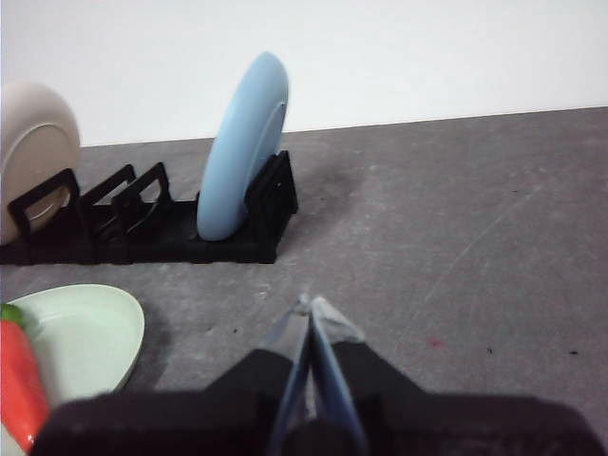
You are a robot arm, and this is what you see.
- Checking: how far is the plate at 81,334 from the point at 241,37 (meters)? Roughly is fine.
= 0.56
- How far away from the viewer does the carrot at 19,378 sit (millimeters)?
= 305
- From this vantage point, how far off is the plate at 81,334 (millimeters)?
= 381
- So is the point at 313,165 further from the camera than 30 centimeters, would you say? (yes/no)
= Yes
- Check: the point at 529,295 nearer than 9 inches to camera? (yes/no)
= No
